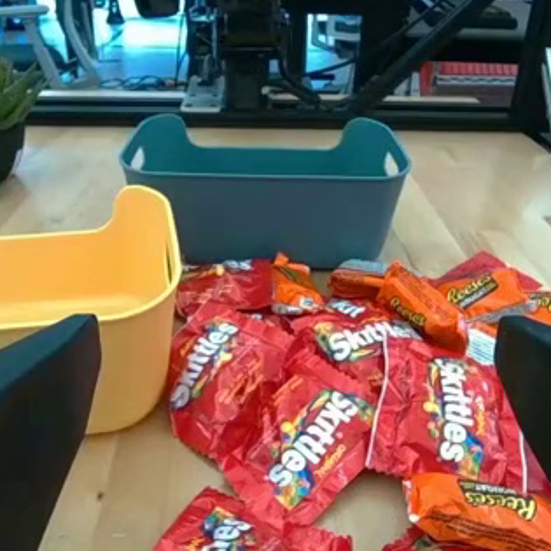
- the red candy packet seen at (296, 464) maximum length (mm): 80
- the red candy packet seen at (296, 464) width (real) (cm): 5.2
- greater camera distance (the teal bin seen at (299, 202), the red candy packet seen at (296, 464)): teal bin
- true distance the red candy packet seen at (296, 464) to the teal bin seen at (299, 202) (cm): 17.6
